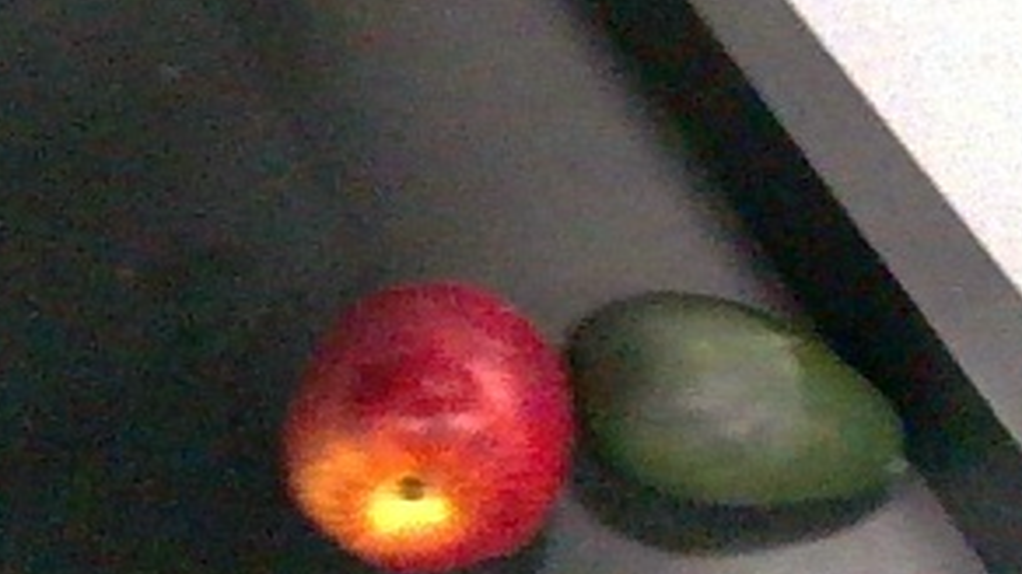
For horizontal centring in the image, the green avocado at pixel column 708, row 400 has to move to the left.
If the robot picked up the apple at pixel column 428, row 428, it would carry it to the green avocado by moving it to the right in the frame.
